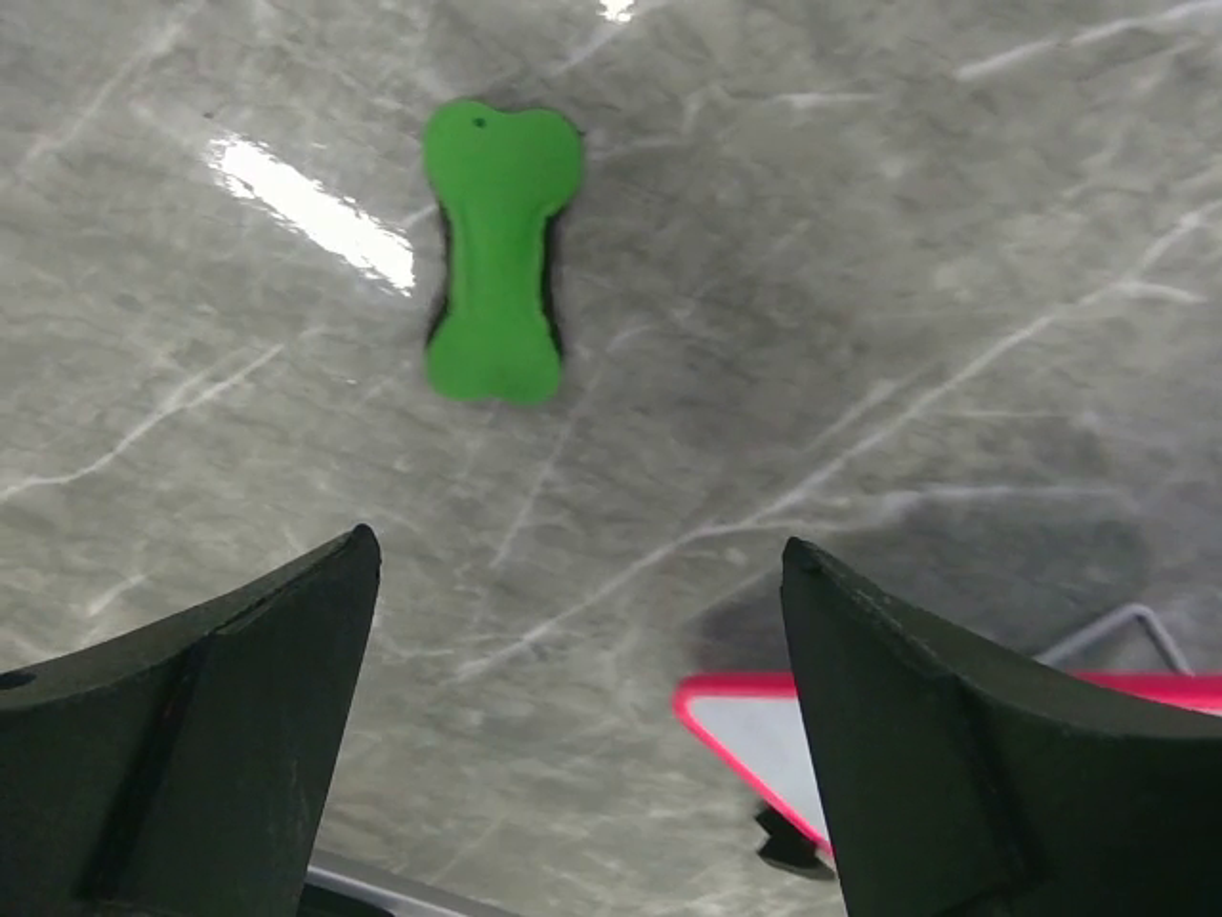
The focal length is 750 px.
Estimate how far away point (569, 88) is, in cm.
18.5
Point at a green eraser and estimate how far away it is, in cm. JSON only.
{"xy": [503, 170], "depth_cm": 17.6}
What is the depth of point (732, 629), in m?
0.28
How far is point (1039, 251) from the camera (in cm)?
21.4
